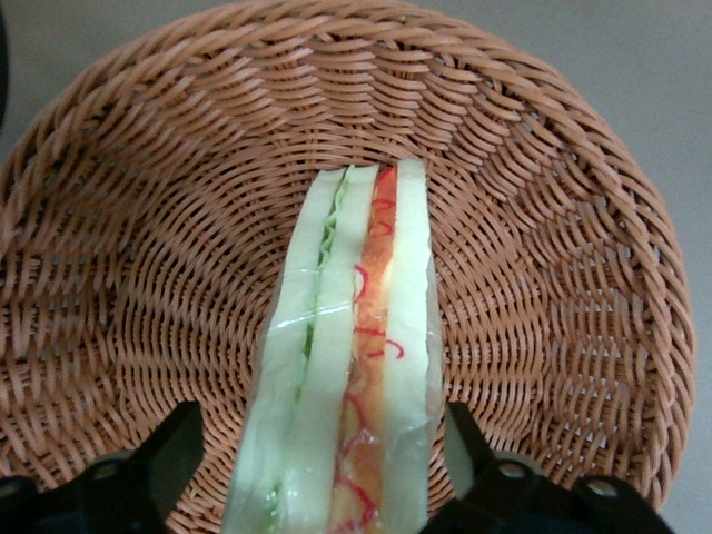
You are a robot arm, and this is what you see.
Can you tell if the basket at (x=134, y=257) is to the left of your hand?
yep
Getting the wedge to the basket at (x=134, y=257) means moving it which way on screen, right or left?
left
Assuming the wedge stays put, should the sandwich be carried down or up in the picture to reach it?
down
Does 0.11 m of forward motion undershoot the basket at (x=134, y=257), in terms of where the gripper's fingertips end up?
nope
So to get the wedge to the basket at (x=134, y=257), are we moving it closer to the camera or farther from the camera?
farther
In the picture, is the sandwich further left or further right than the basket at (x=134, y=257)?
right
In image coordinates, must the basket at (x=134, y=257) move up or down to reach the sandwich?
down
If the robot picked up the sandwich and carried it to the basket at (x=134, y=257), would that object end up farther from the camera or closer to it than where it started?
farther
